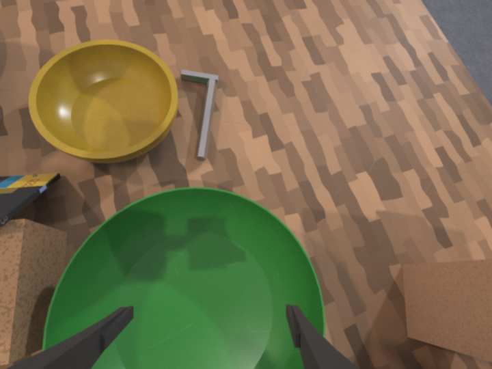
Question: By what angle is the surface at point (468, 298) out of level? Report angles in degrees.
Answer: roughly 90 degrees

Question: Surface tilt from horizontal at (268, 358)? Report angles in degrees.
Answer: roughly 39 degrees

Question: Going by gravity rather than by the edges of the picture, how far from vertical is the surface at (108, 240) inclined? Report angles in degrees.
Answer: roughly 25 degrees

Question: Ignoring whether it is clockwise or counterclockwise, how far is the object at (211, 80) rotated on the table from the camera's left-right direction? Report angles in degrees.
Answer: roughly 85 degrees

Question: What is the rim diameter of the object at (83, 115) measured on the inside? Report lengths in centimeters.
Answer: roughly 9 cm

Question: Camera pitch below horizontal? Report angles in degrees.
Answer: roughly 70 degrees

